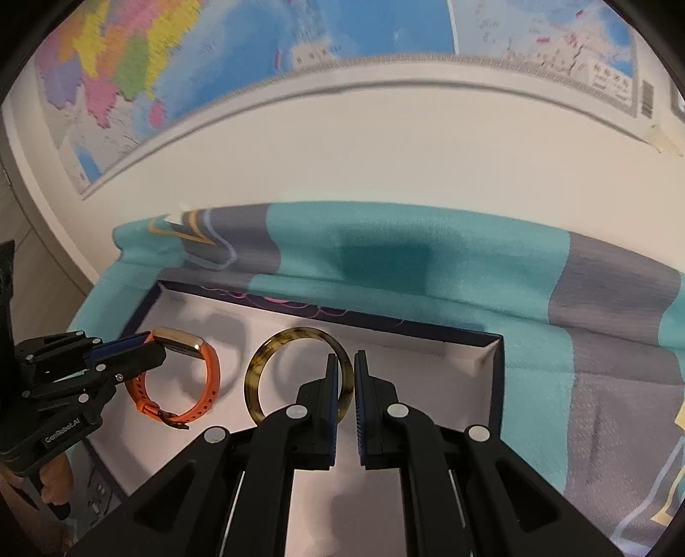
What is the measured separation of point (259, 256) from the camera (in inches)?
10.42

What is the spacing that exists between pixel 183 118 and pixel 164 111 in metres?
0.030

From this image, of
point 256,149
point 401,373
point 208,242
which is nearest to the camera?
point 401,373

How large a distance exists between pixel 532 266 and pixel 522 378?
84mm

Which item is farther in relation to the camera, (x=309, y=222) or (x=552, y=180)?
(x=309, y=222)

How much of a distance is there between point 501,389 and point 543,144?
0.152 m

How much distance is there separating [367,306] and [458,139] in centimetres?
12.8

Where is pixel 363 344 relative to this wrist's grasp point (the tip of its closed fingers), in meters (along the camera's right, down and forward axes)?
(0.011, -0.006, 0.036)

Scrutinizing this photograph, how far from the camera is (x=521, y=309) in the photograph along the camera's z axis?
17.4 centimetres

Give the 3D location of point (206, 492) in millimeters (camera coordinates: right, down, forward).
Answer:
(-31, 44, 41)

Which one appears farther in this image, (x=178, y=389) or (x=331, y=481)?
(x=178, y=389)

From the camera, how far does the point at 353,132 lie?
15.8cm

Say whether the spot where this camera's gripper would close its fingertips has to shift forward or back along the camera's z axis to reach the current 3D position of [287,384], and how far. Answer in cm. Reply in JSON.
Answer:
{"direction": "forward", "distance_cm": 3.1}

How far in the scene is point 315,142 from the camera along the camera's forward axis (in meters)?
0.172

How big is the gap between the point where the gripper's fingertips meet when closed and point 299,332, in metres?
0.034

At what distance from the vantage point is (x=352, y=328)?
6.30 inches

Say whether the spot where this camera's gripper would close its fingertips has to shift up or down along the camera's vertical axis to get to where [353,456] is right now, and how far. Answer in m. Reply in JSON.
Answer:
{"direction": "down", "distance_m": 0.052}

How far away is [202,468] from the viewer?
0.159 feet

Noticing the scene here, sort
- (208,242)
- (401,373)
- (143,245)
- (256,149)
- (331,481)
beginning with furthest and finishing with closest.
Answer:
(143,245) → (208,242) → (256,149) → (401,373) → (331,481)

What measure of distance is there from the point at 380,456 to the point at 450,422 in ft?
0.280

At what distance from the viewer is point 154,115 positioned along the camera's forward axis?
173 mm

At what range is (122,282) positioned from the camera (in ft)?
1.007

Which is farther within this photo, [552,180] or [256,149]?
[256,149]

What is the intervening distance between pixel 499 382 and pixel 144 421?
258mm

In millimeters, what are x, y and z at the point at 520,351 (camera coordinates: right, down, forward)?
(114, 36, 140)

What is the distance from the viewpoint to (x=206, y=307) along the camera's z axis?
21.1 centimetres

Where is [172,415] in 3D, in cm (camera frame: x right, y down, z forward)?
(-10.2, 7.1, 12.0)
